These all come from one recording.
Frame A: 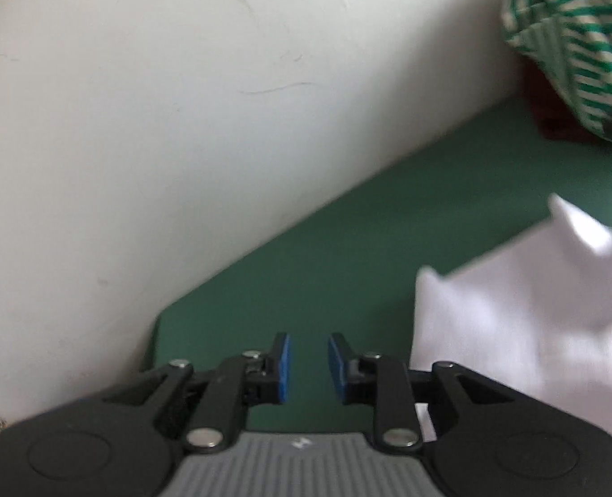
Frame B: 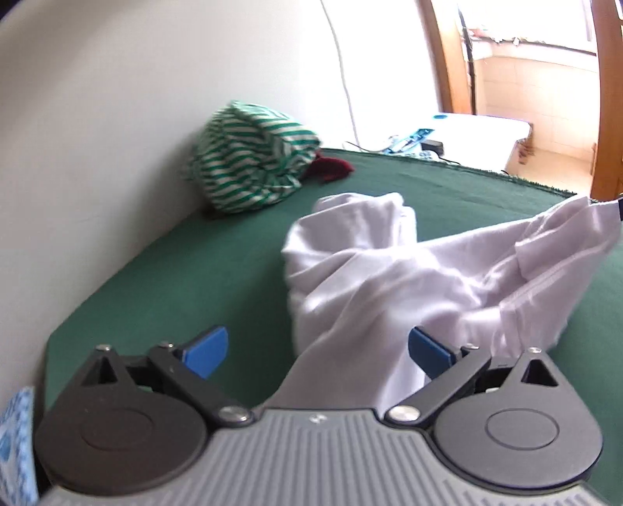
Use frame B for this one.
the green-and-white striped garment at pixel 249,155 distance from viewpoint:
18.1 inches
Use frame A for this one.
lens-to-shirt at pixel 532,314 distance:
5.7 inches
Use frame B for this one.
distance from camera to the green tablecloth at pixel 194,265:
16.8 inches
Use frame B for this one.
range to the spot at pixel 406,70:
36.4 inches
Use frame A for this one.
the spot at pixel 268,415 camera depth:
7.9 inches
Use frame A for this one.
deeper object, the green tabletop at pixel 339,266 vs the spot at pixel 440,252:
The green tabletop at pixel 339,266
